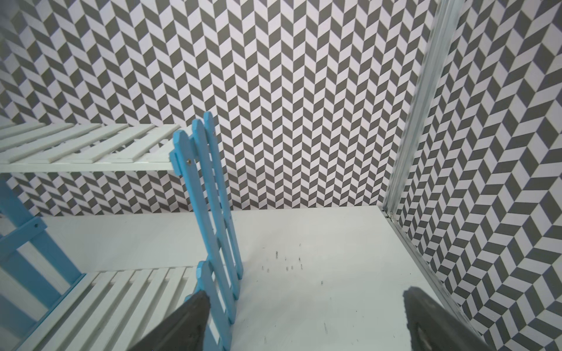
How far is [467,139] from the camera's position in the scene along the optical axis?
1.188 ft

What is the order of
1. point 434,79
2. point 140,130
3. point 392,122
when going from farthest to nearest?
point 392,122 > point 434,79 > point 140,130

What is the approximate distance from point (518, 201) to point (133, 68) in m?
0.71

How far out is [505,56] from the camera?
0.29 metres

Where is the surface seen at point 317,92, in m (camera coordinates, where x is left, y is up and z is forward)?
(-0.062, 0.194, 0.453)

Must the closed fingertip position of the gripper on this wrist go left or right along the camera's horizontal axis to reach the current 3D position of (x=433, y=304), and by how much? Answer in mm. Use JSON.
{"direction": "right", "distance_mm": 50}

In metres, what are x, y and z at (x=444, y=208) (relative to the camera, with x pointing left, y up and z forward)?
(-0.326, -0.052, 0.418)

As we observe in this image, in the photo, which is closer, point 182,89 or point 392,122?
point 182,89

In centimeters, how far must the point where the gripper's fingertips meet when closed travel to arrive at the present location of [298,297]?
31.5

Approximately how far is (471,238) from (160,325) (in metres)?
0.48

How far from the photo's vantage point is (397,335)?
1.078 feet

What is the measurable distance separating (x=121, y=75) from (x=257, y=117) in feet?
0.94

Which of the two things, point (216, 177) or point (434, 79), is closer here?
point (216, 177)

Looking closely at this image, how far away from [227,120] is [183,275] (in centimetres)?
32.6

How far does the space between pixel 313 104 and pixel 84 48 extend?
467 mm

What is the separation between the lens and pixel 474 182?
0.35 metres

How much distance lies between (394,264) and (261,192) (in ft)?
1.22

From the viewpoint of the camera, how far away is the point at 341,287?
1.285 ft

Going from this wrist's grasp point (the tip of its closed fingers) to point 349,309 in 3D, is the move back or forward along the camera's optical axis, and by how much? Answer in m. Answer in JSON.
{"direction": "forward", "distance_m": 0.263}

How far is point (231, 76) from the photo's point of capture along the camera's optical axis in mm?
423

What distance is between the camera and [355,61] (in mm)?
428

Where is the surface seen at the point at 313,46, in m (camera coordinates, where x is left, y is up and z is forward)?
(-0.047, 0.264, 0.409)

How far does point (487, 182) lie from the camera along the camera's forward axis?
1.076 ft

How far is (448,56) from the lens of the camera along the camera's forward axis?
396mm

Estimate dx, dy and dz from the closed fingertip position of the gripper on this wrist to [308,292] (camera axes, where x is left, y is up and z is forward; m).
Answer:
(-0.029, -0.148, 0.286)

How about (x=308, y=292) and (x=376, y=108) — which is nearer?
(x=308, y=292)

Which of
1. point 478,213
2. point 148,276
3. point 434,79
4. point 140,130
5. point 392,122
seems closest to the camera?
point 140,130
